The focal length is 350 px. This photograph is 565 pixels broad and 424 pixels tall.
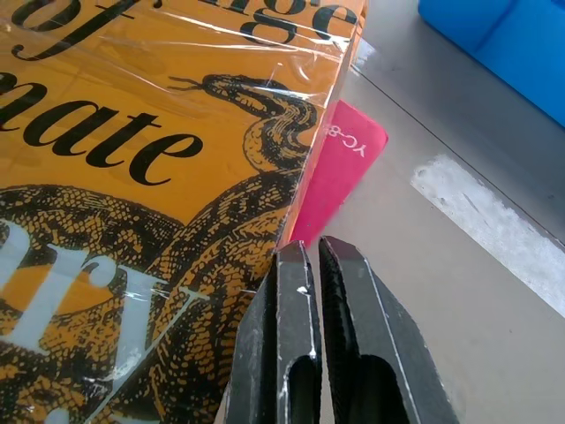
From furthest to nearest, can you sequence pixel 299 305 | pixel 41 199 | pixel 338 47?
pixel 338 47 → pixel 41 199 → pixel 299 305

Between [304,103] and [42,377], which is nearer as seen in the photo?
[42,377]

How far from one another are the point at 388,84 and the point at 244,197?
0.155m

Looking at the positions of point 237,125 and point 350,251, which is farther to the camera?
point 237,125

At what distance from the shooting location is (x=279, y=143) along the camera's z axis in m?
0.117

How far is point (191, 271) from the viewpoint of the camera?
0.096 metres

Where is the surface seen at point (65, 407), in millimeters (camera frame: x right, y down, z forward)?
(-48, 45, 78)

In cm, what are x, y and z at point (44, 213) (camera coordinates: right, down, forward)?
(-6.7, 0.0, 9.9)

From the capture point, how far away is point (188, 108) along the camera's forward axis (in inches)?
4.74

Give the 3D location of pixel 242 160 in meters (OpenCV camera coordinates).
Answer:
(-0.012, -0.017, 0.113)

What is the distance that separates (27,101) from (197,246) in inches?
3.11

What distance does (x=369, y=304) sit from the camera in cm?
6.8

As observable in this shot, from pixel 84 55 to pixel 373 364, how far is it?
0.453 ft

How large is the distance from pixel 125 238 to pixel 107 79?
62 mm

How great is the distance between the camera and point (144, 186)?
0.349 feet

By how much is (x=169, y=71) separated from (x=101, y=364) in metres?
0.098

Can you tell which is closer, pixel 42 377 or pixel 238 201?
pixel 42 377

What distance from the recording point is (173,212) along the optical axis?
0.103 m

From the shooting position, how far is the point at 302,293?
0.071 meters

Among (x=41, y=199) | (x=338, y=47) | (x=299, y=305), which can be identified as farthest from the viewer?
(x=338, y=47)

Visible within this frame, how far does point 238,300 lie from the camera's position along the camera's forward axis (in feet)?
0.303

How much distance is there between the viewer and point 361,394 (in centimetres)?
6.2

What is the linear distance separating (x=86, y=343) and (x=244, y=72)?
0.101m
